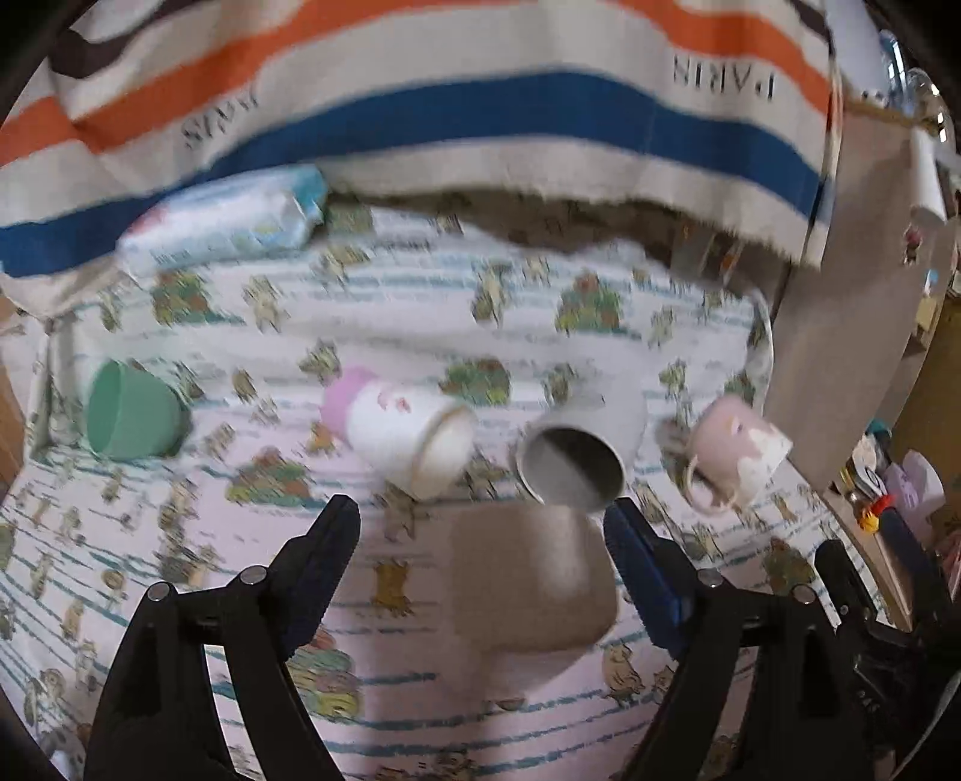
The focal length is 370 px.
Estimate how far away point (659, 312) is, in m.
0.35
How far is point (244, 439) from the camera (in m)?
0.29
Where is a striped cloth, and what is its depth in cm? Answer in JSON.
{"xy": [475, 120], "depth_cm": 24.7}
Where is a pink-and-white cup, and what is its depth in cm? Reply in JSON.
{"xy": [412, 432], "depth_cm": 22.9}
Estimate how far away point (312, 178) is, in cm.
27.7
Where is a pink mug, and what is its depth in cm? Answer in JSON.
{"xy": [736, 449], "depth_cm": 26.7}
